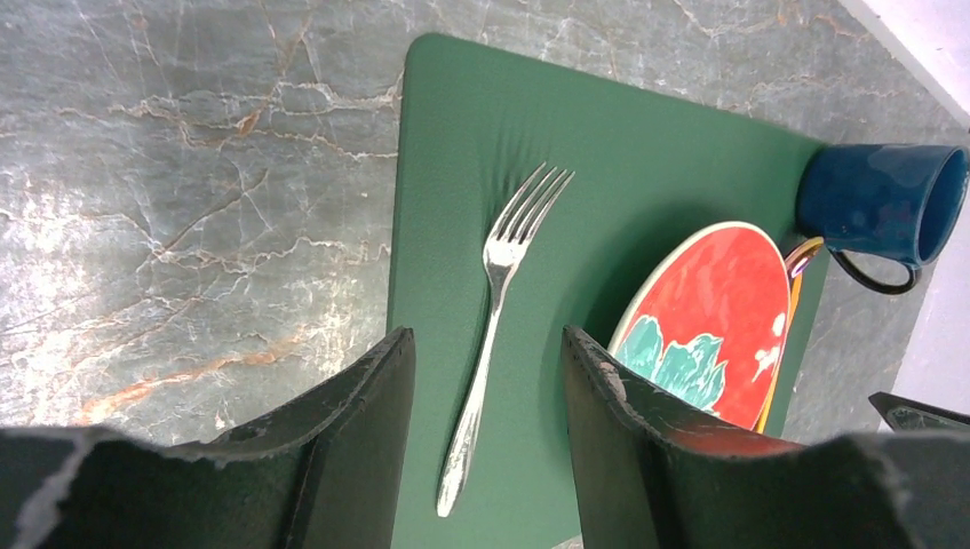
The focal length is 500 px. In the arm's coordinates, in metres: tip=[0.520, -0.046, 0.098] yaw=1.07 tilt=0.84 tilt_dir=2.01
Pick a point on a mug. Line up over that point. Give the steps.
Mug: at (880, 191)
Where the gripper would land: (382, 281)
Gap right in the picture ~ 0.361 m
Gap up in the picture ~ 0.026 m
Picture right, in the arm's axes = (cos(yaw), sin(yaw)) = (cos(1.07), sin(1.07)) = (0.480, 0.877)
Picture up, in the arm's axes = (-sin(yaw), cos(yaw)) = (-0.877, 0.480)
Move = gap right * picture right + gap up * picture up = 0.361 * (0.480, 0.877) + 0.026 * (-0.877, 0.480) = (0.150, 0.329) m
Goal = tip + move = (0.520, -0.046) + (0.150, 0.329) = (0.670, 0.283) m
Distance to move = sqrt(0.150**2 + 0.329**2) = 0.362 m
Lined up already (within 0.02 m)? 0.362 >= 0.02, so no
